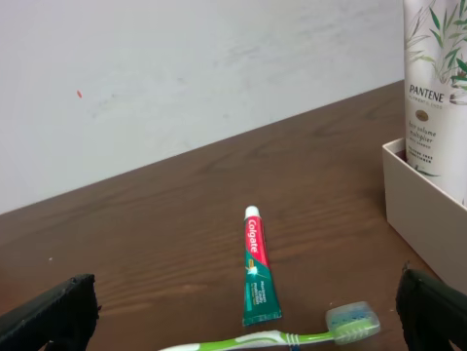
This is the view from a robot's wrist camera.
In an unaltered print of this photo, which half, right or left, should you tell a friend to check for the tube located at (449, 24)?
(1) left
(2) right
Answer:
(2)
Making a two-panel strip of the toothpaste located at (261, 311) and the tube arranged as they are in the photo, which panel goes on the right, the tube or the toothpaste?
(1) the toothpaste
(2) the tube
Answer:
(2)
